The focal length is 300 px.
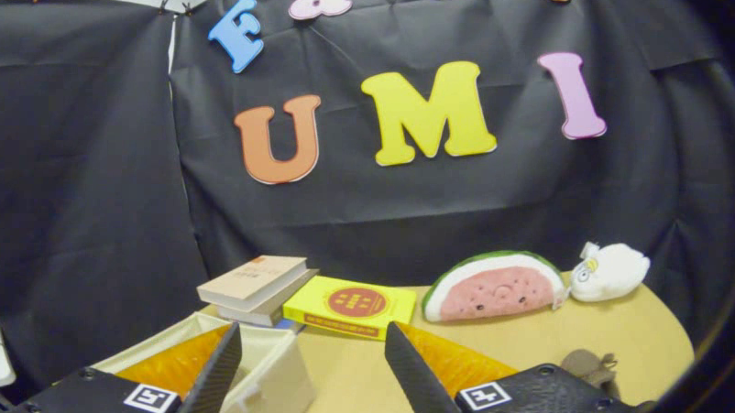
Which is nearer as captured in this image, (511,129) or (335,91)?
(511,129)

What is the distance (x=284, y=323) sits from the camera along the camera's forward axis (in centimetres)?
57.7

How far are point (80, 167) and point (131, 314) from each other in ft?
2.134

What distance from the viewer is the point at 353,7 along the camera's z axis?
77.3cm

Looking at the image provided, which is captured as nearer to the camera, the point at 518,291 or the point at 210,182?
the point at 518,291

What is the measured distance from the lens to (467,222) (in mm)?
826

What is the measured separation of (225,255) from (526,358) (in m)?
1.109

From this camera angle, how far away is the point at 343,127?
2.876 ft

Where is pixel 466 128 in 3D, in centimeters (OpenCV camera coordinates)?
(28.8, -24.8, 78.5)

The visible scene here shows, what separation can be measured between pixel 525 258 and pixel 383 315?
0.309 meters

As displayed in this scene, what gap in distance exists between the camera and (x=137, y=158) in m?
0.833

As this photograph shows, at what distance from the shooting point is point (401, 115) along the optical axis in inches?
32.47

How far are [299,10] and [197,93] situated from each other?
0.549m

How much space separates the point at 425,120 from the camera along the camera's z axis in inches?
31.88

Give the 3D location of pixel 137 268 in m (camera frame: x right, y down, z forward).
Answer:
(-0.823, 0.277, 0.810)

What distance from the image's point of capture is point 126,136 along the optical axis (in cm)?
78.6

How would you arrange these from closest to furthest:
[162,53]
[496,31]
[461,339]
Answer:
[461,339] → [496,31] → [162,53]

